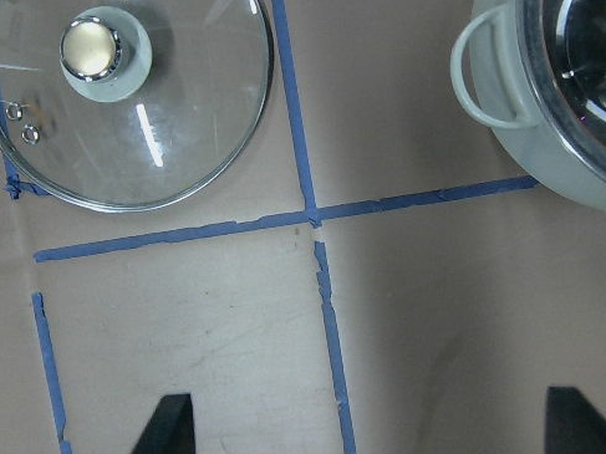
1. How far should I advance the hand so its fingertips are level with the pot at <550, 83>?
The pot at <550, 83> is 16.8 cm ahead.
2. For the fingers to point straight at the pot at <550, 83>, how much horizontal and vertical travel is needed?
11.4 cm to the right and 10.4 cm up, then it's aligned.
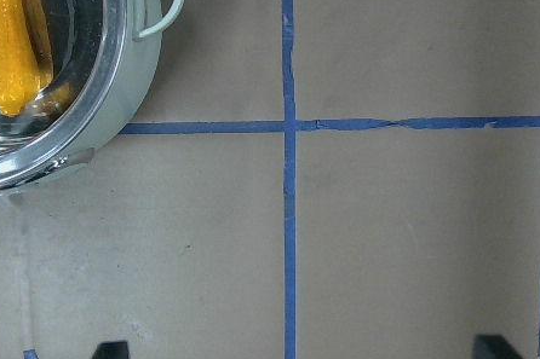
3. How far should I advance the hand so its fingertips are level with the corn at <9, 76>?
The corn at <9, 76> is 26.0 cm ahead.
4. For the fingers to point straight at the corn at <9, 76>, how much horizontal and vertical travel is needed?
19.4 cm to the left and 8.8 cm up, then it's aligned.
